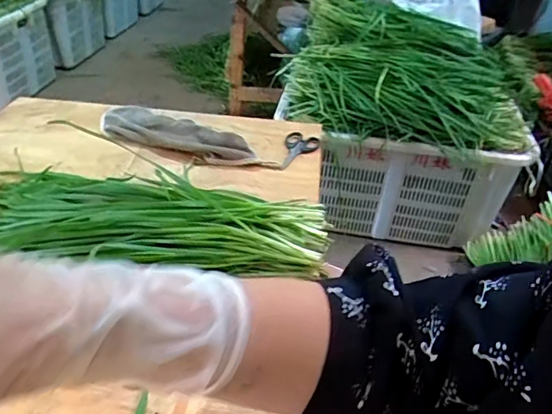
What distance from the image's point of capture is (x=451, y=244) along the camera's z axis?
1.484 m

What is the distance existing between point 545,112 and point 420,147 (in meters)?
0.845

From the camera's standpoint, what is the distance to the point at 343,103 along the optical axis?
124.1 centimetres

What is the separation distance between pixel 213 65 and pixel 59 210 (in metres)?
1.995

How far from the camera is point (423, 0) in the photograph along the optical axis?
179.0 centimetres

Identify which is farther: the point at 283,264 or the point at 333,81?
the point at 333,81

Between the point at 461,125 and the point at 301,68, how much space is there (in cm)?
45.9

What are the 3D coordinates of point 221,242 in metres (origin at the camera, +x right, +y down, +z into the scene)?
(-0.061, 0.039, 0.512)

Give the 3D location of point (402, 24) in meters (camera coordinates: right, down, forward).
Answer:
(0.399, -0.575, 1.455)

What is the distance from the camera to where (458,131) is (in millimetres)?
1210

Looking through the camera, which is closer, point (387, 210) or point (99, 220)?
point (99, 220)

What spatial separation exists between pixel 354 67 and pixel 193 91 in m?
1.227

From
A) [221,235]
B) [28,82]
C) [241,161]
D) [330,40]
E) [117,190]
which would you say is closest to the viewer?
[221,235]

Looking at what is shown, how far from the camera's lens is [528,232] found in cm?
130.3

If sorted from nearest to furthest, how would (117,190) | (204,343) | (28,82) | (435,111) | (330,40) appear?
1. (204,343)
2. (117,190)
3. (435,111)
4. (330,40)
5. (28,82)

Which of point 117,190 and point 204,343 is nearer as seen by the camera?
point 204,343

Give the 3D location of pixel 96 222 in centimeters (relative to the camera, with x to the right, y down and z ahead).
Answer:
(-20.6, 1.8, 53.1)

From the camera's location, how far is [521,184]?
1.320m

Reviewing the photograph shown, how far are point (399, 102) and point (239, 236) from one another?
0.854m

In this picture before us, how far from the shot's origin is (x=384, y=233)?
149.1 cm

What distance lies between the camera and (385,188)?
4.486 ft

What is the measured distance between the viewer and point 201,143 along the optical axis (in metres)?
0.789

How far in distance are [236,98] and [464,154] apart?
115.9 cm
